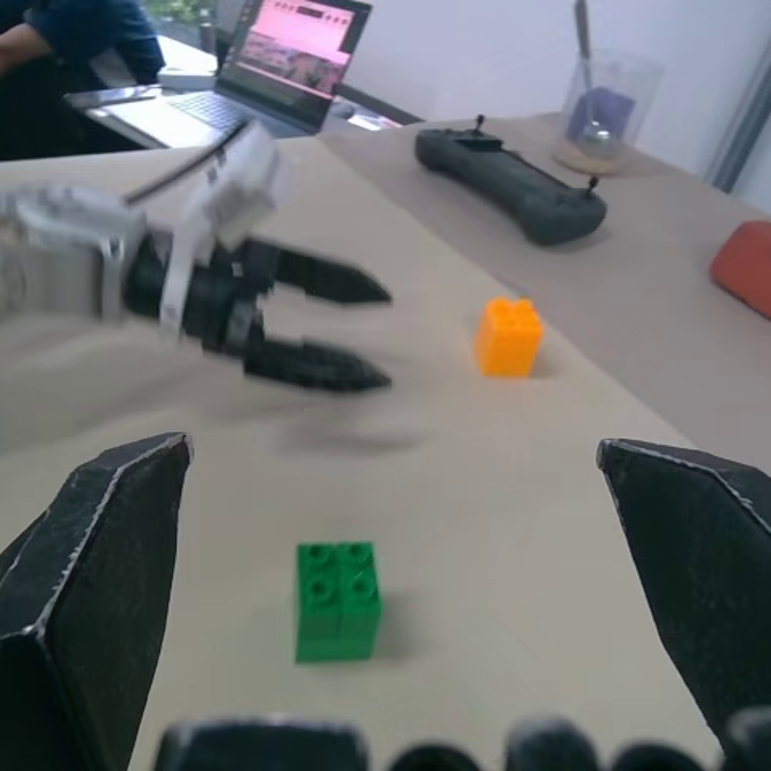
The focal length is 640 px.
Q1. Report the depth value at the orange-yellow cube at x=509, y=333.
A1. about 39.0 cm

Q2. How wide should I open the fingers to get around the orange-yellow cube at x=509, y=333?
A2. about 3.9 cm

